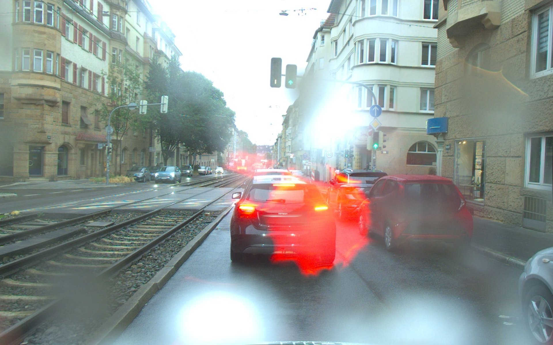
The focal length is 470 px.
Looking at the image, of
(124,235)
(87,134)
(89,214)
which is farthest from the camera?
(87,134)

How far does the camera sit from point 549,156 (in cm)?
1234

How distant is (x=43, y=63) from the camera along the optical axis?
110 ft

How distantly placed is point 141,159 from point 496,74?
52707 millimetres

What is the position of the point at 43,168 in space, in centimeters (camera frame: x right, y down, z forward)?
(-1794, -11, 3509)

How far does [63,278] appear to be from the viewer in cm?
692

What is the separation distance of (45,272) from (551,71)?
12.1 meters

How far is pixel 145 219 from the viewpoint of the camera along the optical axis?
14.2 meters

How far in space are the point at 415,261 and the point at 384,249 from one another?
1.99ft

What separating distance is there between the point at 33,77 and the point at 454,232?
32.8 m

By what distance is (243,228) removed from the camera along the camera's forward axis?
7.38 m

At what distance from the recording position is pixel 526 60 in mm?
12586

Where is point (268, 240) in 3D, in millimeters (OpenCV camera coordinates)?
(-197, 1078, 7385)

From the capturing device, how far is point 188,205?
17851 millimetres

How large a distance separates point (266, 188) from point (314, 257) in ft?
4.32

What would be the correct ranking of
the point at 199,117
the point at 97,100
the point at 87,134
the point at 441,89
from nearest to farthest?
1. the point at 441,89
2. the point at 97,100
3. the point at 87,134
4. the point at 199,117

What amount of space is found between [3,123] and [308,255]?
33.4 metres

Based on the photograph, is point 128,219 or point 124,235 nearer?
point 124,235

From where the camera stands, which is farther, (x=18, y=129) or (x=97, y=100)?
(x=97, y=100)

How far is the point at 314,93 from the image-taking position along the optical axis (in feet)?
199

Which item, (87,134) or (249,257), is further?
(87,134)

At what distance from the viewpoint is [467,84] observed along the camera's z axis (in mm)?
16532

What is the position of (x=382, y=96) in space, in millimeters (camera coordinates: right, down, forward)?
(8498, -5875, 39018)
